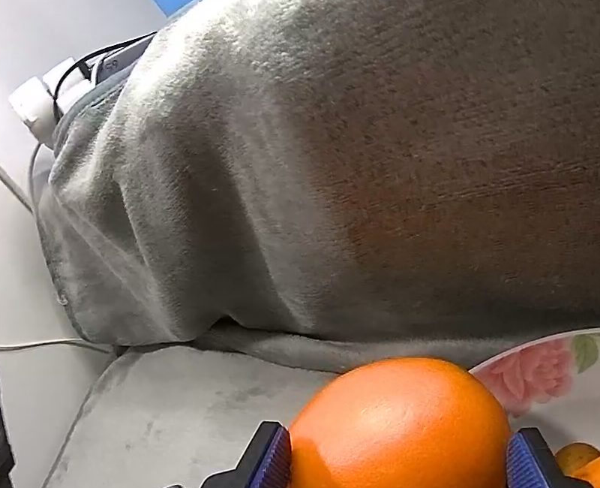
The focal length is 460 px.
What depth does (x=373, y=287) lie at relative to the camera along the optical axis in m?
0.201

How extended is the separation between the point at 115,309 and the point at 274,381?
0.210 metres

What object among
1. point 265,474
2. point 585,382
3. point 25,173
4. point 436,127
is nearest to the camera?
point 265,474

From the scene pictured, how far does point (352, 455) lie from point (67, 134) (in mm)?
269

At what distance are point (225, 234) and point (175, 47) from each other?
10.4 cm

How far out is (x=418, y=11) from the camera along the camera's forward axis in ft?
0.337

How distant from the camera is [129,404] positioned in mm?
410

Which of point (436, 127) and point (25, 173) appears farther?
point (25, 173)

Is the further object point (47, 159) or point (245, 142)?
point (47, 159)

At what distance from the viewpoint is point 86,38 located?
1.686ft

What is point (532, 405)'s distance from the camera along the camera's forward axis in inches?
6.22

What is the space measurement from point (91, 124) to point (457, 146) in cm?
23.1

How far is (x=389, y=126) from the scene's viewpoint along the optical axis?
129mm

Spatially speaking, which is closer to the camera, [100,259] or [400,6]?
[400,6]

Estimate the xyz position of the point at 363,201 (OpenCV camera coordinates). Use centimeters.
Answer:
(2.1, -1.4, 15.5)

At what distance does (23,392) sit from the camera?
44.7 cm

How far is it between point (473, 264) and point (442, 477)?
0.266 feet

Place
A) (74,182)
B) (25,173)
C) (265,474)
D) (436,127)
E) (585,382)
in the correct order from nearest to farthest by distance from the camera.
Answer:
(265,474), (436,127), (585,382), (74,182), (25,173)

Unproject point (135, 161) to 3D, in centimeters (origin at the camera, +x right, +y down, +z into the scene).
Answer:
(-8.8, -4.5, 23.1)

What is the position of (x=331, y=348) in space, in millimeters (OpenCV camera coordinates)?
(19, 65, 283)

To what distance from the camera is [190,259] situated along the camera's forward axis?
0.267m

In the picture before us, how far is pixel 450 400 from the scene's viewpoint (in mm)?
111

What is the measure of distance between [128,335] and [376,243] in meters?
0.356
